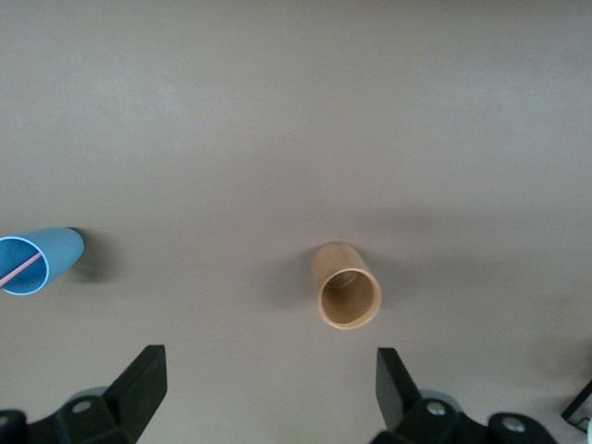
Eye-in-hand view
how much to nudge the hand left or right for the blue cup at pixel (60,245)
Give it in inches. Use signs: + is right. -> -12.0
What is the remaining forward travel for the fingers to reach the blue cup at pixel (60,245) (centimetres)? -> 31.7
